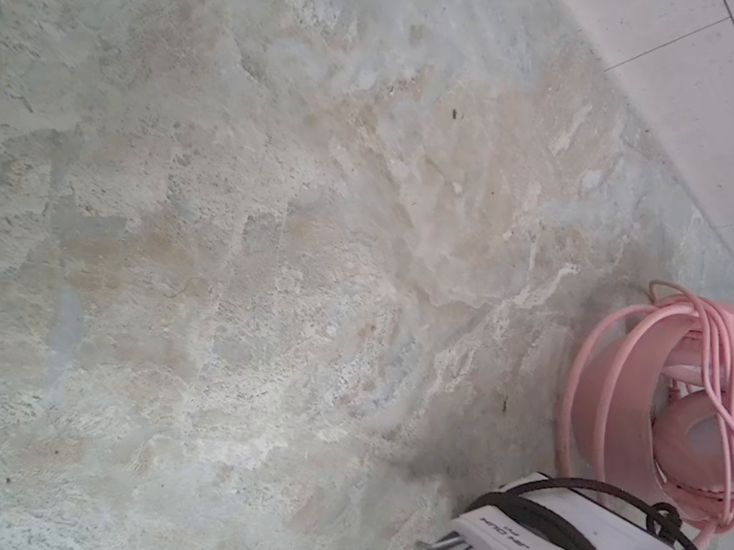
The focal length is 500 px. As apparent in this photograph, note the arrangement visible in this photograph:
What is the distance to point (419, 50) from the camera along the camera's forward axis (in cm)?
28.5

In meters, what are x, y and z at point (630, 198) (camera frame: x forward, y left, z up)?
(0.472, -0.222, 0.059)

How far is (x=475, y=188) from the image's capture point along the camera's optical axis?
1.029ft

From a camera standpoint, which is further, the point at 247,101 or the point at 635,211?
the point at 635,211

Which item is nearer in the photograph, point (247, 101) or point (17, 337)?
point (17, 337)

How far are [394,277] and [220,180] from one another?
10.4cm

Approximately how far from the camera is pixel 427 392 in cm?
27.1

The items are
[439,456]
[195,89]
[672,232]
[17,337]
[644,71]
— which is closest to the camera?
[17,337]

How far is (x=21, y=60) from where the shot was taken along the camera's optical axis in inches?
5.84

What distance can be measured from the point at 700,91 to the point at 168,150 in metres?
0.500

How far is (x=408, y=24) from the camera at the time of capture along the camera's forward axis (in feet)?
0.921

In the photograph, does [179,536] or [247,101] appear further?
[247,101]

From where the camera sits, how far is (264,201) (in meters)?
0.207

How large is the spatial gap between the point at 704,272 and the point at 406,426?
48.2cm

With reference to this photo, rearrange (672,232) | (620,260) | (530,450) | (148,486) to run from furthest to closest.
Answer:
(672,232) → (620,260) → (530,450) → (148,486)

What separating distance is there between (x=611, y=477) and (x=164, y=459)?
326 millimetres

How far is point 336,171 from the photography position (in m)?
0.237

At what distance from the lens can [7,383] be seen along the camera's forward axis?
0.137 metres

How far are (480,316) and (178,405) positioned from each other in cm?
19.2

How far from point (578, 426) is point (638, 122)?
0.275m

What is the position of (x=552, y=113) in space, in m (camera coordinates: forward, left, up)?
(0.385, -0.128, 0.105)

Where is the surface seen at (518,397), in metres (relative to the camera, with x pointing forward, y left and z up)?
(0.331, -0.094, -0.076)

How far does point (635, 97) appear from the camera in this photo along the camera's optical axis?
1.700 ft
